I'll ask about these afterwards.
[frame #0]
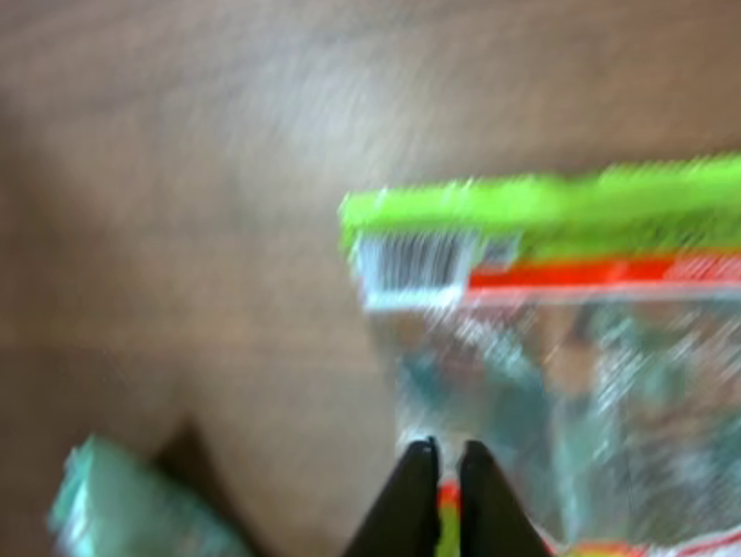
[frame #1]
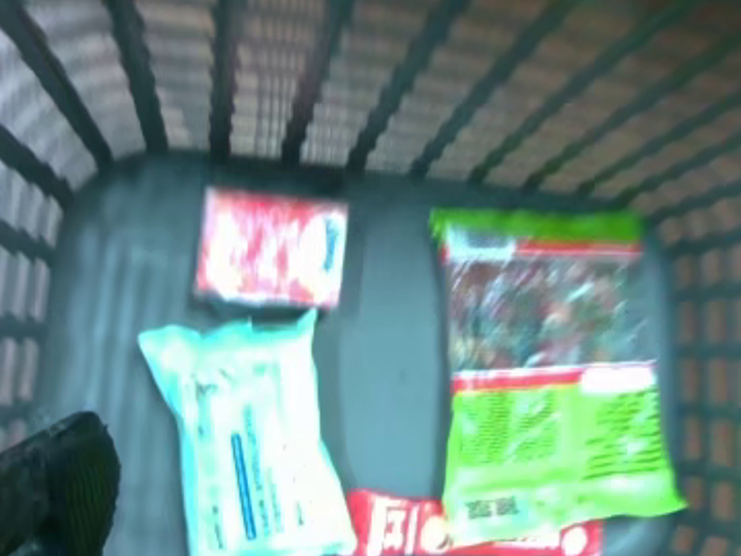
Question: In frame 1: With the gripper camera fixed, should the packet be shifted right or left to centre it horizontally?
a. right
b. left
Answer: a.

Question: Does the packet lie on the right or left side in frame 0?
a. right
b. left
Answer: a.

